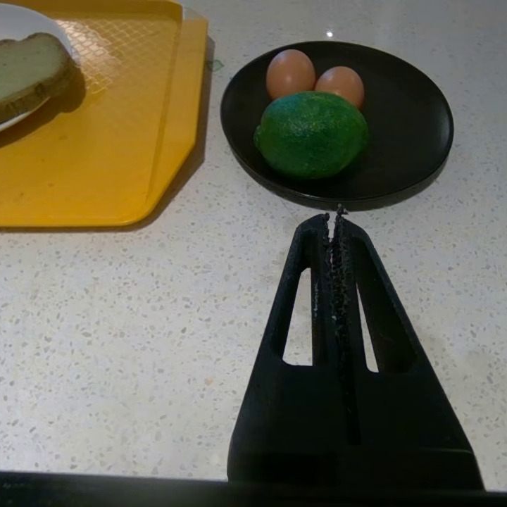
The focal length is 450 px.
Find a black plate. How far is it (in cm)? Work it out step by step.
Location: (407, 113)
Opposite edges: (222, 122), (452, 122)
Span in the image = 452 - 222 = 230 px
Actual span ~ 19.8 cm
Distance = focal length * actual span / span in the image = 450 * 19.8 / 230 = 38.7 cm
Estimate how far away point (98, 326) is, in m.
0.299
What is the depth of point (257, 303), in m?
0.313
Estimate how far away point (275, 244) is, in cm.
33.9
